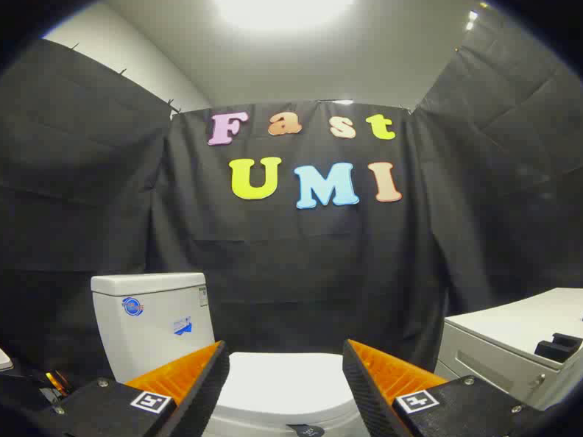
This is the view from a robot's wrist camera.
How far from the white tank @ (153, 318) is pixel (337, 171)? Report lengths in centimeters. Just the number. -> 134.3
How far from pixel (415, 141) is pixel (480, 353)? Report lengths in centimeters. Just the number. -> 159.1
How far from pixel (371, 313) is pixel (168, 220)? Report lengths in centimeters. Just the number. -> 131.1
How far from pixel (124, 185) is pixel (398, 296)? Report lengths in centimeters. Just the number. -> 171.2
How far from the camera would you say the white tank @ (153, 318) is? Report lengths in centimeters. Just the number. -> 43.0
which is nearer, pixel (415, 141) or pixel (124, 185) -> pixel (124, 185)
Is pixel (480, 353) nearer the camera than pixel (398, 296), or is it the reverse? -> pixel (480, 353)
